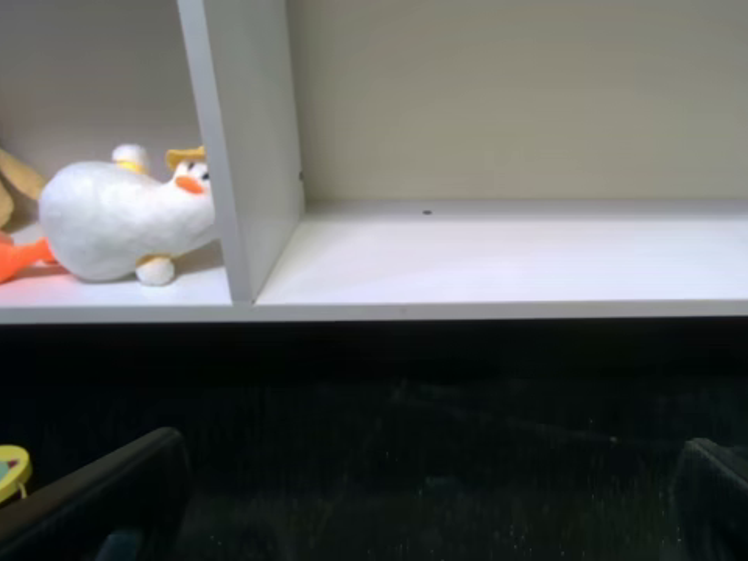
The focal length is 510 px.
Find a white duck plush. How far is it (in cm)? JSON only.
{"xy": [125, 220], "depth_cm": 30.9}
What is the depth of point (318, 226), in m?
0.431
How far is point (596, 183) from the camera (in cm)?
47.3
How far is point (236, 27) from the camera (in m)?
0.297
